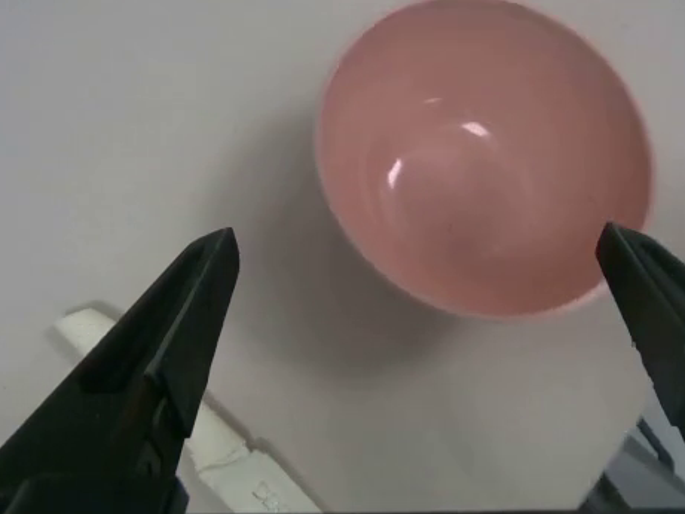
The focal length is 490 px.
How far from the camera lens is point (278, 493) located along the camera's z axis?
195 mm

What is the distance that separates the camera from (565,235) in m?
0.213

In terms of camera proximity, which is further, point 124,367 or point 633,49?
point 633,49

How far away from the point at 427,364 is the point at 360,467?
0.052 m

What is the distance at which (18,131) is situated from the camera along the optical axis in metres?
0.216

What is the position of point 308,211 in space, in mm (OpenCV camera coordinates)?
(-15, -20, 222)

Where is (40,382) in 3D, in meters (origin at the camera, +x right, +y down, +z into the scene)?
(-0.116, 0.049, 0.195)

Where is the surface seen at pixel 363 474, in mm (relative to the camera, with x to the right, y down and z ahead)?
(9, 91, 200)

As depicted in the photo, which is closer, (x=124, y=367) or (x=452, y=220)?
(x=124, y=367)

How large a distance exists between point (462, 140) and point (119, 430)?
0.676 feet

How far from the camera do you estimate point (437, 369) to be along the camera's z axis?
21.3 cm

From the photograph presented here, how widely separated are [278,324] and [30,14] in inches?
6.97

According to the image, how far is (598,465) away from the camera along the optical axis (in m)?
0.212

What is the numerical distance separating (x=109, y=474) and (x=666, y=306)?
101 millimetres

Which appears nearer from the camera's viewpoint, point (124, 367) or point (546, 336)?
point (124, 367)

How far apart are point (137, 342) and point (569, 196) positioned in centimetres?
19.6

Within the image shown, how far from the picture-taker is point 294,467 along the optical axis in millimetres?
198

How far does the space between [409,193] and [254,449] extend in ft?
0.430

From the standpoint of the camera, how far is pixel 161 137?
0.728ft

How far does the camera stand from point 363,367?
0.688 feet

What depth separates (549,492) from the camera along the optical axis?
0.207 metres
